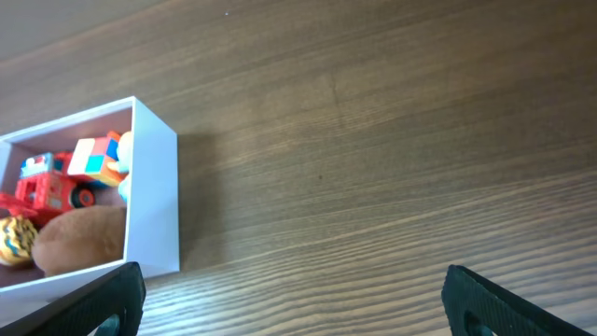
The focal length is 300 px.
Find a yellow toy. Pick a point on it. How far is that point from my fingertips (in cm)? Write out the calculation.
Where the fingertips would meet: pixel (295, 278), depth ≈ 9.5 cm
Yellow toy: pixel (20, 232), depth ≈ 32.7 cm
Ahead = object depth - fingertip depth = 32.7 - 9.5 = 23.2 cm
Right of the fingertips ≈ -30.1 cm
Down from the fingertips ≈ 3.7 cm
Distance = sqrt(ahead^2 + right^2 + down^2) = sqrt(23.2^2 + (-30.1)^2 + 3.7^2) = 38.2 cm
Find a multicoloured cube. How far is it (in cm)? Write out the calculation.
Location: (94, 153)
Edge pixels: (70, 164), (118, 158)
Apparent size = sqrt((118 - 70)^2 + (164 - 158)^2) = 48 px
True size ≈ 5.8 cm
Depth = focal length * true size / apparent size = 300 * 5.8 / 48 = 36.2 cm
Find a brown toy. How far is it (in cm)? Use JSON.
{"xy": [79, 241], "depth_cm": 30.3}
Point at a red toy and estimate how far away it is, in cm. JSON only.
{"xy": [50, 194], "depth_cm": 35.5}
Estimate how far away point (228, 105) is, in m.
0.436
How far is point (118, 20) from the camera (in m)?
0.572
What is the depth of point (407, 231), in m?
0.318
